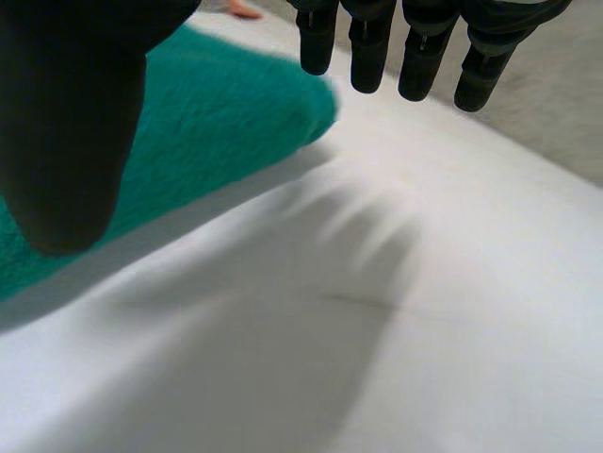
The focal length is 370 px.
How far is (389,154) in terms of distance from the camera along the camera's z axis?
0.33 metres

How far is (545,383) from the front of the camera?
175 mm

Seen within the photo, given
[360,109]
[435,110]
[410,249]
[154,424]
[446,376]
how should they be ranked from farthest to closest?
1. [435,110]
2. [360,109]
3. [410,249]
4. [446,376]
5. [154,424]

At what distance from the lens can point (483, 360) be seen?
17.4 centimetres

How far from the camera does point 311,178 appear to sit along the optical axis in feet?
0.82

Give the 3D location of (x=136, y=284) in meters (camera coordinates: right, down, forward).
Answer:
(-0.063, 0.024, 0.144)

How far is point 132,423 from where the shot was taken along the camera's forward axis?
10.8cm

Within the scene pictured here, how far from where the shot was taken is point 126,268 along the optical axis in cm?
14.9

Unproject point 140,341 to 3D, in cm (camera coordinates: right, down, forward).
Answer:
(-5.4, 4.1, 12.8)

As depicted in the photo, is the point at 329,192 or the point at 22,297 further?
the point at 329,192

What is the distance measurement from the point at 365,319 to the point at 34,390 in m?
0.12

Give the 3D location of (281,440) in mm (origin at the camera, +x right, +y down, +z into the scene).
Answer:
(-5, 69, 118)

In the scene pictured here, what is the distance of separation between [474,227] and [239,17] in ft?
1.59

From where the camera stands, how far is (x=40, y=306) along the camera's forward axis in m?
0.12

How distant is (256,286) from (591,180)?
1.877 feet

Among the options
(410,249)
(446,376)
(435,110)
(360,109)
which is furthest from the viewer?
(435,110)

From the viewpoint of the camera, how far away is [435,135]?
0.43 m

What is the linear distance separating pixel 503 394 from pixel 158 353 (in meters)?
0.15

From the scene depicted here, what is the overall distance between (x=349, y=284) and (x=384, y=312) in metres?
0.02

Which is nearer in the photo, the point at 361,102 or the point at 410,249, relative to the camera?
the point at 410,249

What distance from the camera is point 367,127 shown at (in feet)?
1.19

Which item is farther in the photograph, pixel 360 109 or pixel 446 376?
pixel 360 109

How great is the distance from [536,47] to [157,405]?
61.5 cm
